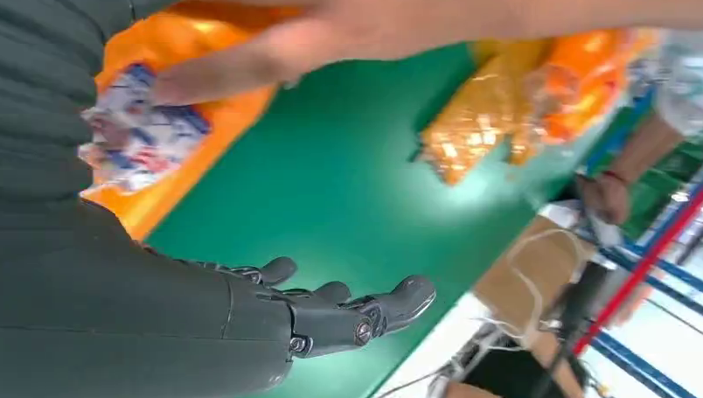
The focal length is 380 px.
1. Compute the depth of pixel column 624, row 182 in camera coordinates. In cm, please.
Approximately 87.2cm.
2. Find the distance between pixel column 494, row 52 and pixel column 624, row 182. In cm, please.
Approximately 68.6cm.
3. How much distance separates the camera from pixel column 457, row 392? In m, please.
Approximately 1.025m.
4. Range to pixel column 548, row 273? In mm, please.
Approximately 722mm.
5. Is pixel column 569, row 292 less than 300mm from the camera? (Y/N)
N.
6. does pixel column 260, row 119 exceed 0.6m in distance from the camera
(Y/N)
N.
